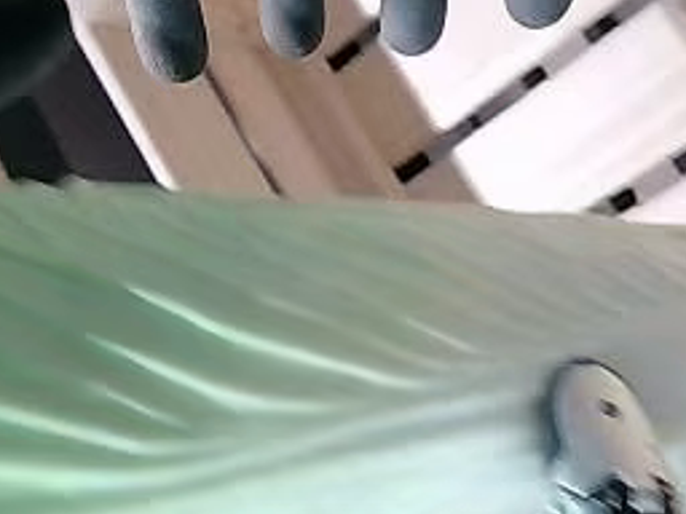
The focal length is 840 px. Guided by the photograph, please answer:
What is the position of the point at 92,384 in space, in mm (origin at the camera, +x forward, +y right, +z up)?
(150, -44, -22)

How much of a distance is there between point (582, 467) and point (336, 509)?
0.151 ft

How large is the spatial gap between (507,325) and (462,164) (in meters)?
0.380

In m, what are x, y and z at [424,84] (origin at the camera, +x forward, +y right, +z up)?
(0.537, 0.052, 0.110)

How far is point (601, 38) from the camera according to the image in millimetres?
476

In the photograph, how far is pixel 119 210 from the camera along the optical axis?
163 mm

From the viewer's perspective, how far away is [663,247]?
0.192m

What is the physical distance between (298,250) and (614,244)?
0.073 metres

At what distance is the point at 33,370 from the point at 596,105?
0.401 metres

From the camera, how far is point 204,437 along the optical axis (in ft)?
0.495

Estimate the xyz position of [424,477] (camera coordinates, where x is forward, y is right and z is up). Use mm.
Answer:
(156, 15, -41)

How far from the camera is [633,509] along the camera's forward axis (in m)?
0.155

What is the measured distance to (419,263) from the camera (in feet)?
0.526

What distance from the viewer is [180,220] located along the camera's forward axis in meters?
0.163

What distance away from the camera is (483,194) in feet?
1.726

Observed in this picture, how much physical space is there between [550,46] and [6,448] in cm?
42.0

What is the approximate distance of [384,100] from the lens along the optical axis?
0.552m
